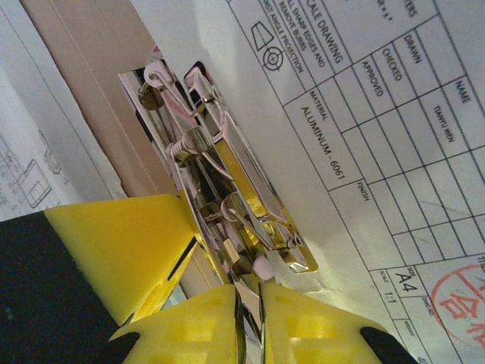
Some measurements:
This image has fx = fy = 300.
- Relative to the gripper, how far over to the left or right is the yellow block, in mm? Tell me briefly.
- Maybe 36 millimetres left.
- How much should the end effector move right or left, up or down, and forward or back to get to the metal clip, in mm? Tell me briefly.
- Approximately 9 millimetres left, 34 millimetres up and 13 millimetres forward.
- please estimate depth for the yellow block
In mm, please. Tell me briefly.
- 81 millimetres or so.
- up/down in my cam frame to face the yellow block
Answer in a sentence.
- Move up in the image.
